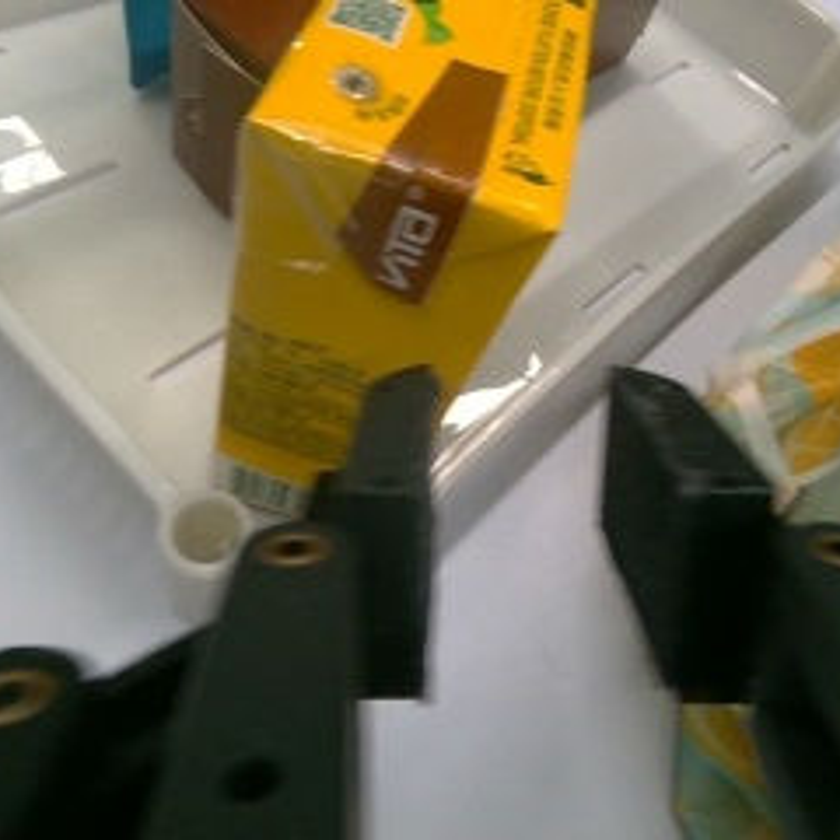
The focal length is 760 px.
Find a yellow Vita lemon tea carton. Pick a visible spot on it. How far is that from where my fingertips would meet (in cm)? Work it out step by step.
Where the fingertips would meet: at (513, 463), depth ~ 11.2 cm
Yellow Vita lemon tea carton: at (411, 127), depth ~ 9.5 cm
Ahead = object depth - fingertip depth = 9.5 - 11.2 = -1.7 cm
Right of the fingertips ~ -1.4 cm
Down from the fingertips ~ -4.3 cm
Straight-line distance = sqrt(ahead**2 + right**2 + down**2) = sqrt((-1.7)**2 + (-1.4)**2 + (-4.3)**2) = 4.8 cm
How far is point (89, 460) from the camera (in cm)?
17.6
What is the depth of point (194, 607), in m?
0.148
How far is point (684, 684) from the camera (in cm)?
8.2
